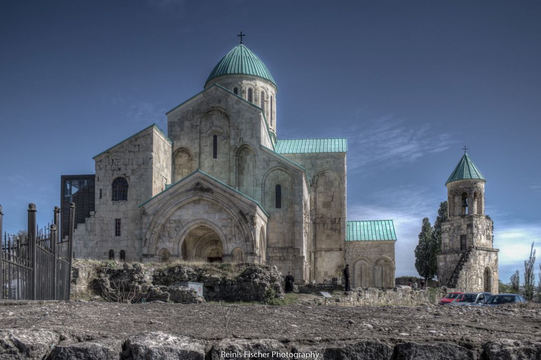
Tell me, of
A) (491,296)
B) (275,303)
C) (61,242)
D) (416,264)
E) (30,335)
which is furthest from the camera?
(416,264)

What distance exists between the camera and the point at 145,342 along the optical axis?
5219 mm

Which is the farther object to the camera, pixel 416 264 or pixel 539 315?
pixel 416 264

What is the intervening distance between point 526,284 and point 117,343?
3491cm

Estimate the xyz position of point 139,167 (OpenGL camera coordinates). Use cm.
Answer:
(-666, 66, -2883)

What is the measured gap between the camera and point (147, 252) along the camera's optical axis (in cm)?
2638

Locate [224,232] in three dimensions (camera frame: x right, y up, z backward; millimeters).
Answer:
(-2103, -2419, -26156)

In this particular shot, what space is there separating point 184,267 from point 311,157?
20785 millimetres

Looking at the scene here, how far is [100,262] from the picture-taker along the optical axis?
17.3 m

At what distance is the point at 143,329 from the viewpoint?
5883mm

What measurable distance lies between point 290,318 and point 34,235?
4.37m

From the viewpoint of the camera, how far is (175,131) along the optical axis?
104ft

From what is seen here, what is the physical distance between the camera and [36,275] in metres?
9.01

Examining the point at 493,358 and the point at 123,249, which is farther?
the point at 123,249

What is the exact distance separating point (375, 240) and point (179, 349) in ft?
109

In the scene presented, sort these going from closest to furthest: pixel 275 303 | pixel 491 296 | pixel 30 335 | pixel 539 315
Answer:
1. pixel 30 335
2. pixel 539 315
3. pixel 275 303
4. pixel 491 296

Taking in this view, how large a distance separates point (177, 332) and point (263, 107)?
3382cm

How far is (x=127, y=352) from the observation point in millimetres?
5254

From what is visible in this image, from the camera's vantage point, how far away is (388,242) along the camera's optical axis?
123 feet

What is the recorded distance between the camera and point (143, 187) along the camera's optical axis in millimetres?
28516

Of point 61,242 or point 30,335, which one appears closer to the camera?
point 30,335

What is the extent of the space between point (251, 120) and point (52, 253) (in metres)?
21.8

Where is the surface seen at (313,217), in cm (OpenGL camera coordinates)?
(280, -242, -3694)
